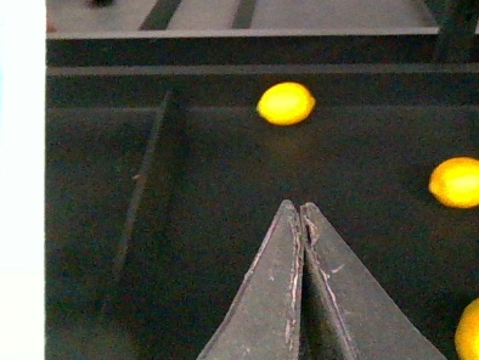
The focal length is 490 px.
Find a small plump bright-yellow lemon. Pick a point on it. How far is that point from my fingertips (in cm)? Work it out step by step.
Where the fingertips would meet: pixel (296, 220), depth ≈ 10.0 cm
Small plump bright-yellow lemon: pixel (461, 181), depth ≈ 61.3 cm
Ahead = object depth − fingertip depth = 61.3 − 10.0 = 51.3 cm
Right of the fingertips ≈ 25.0 cm
Down from the fingertips ≈ 6.7 cm
Distance = √(ahead² + right² + down²) = √(51.3² + 25.0² + 6.7²) = 57.5 cm
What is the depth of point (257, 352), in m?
0.062
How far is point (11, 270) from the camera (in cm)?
17.0
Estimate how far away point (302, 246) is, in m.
0.084
